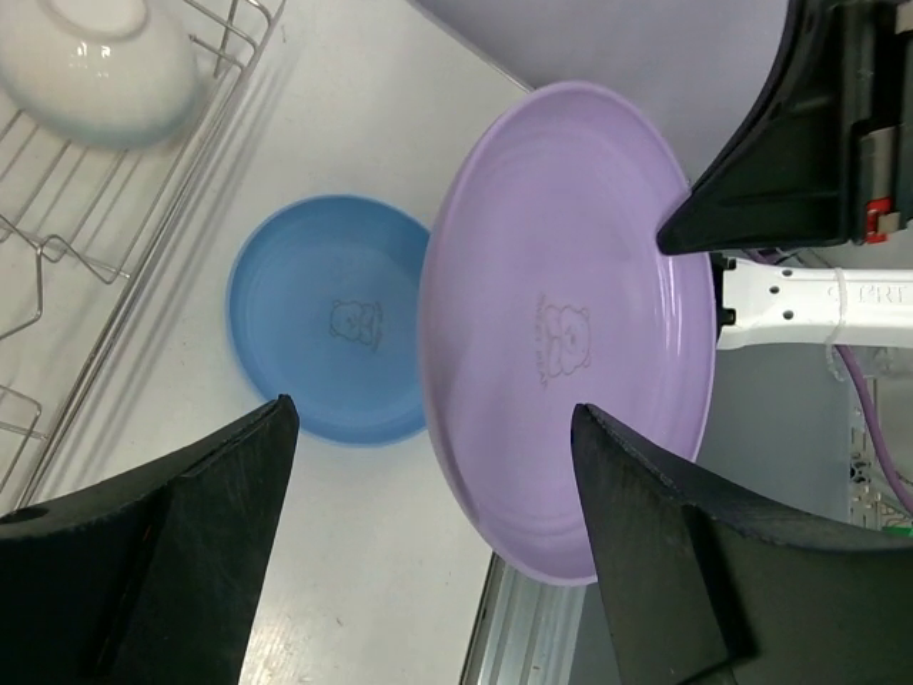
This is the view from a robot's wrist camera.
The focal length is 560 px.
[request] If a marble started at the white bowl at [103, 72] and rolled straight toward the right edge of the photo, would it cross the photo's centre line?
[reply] yes
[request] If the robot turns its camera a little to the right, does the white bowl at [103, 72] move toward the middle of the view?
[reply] no
